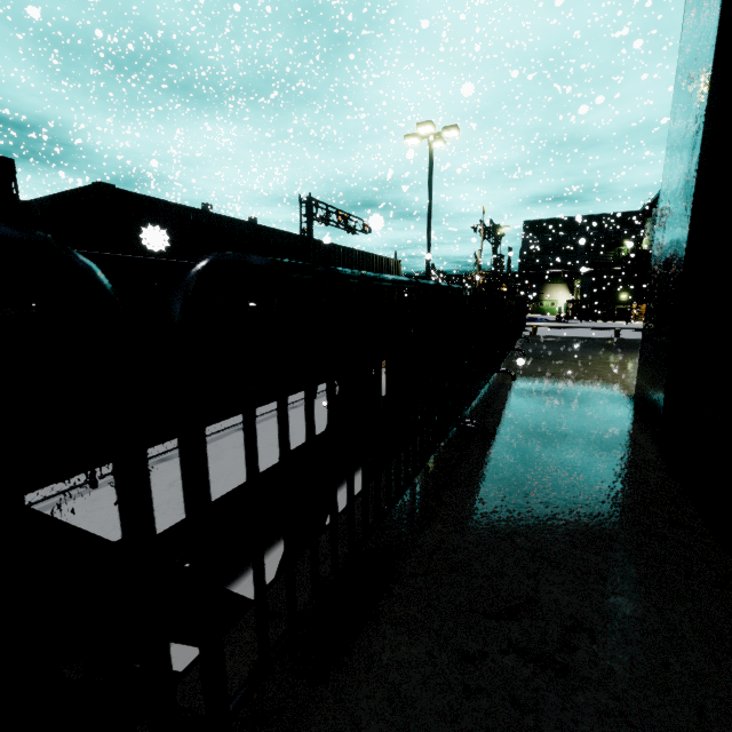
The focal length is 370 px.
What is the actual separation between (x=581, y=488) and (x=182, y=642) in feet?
7.29

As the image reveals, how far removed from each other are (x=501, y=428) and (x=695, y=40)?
2.98m

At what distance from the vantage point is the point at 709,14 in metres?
2.31

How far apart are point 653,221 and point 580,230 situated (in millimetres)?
9517

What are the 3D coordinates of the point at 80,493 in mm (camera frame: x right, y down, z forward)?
(-3746, 1674, 4805)

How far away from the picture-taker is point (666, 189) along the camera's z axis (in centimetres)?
292

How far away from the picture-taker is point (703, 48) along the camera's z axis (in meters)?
2.36

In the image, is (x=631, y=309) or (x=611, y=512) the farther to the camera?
(x=631, y=309)

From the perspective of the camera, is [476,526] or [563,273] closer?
[476,526]

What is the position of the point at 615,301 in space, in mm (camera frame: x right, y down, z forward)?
(29041, -7509, 42531)

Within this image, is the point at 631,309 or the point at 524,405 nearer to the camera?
the point at 524,405

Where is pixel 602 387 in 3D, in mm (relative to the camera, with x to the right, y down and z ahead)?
(2464, 221, 3818)

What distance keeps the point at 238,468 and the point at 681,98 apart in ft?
20.4

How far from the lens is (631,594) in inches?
44.8

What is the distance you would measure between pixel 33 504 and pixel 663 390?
255 inches

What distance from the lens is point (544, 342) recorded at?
25.6ft

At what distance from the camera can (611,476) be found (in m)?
1.89

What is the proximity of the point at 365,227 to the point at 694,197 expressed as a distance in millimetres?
28801

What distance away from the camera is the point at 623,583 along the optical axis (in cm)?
118

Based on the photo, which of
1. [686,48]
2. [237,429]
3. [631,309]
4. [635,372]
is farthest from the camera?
[631,309]

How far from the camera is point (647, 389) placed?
9.73ft

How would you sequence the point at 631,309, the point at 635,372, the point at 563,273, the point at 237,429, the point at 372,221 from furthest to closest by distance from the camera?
1. the point at 563,273
2. the point at 631,309
3. the point at 237,429
4. the point at 635,372
5. the point at 372,221

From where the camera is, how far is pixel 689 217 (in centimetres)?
237
